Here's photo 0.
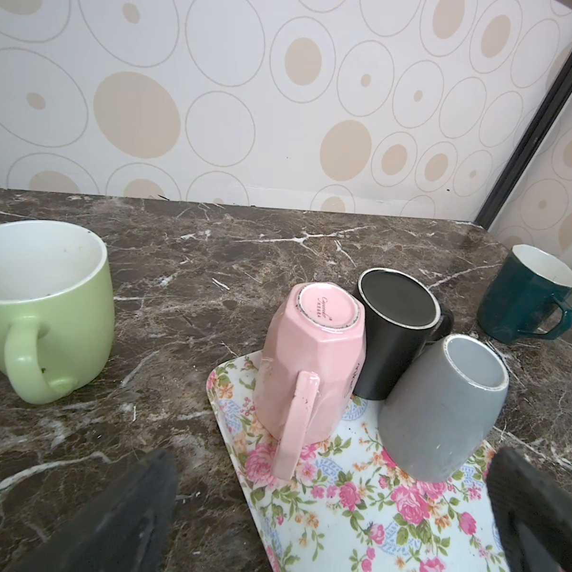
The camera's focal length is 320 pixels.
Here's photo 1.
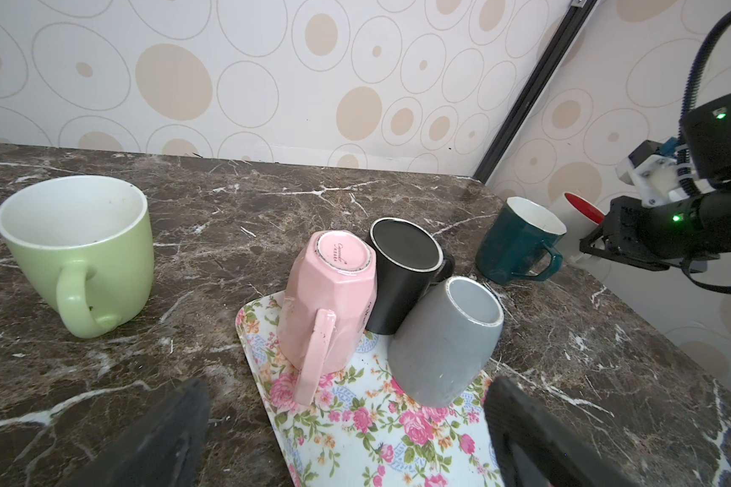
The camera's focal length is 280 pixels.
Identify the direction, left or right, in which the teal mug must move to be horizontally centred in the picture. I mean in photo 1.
Left.
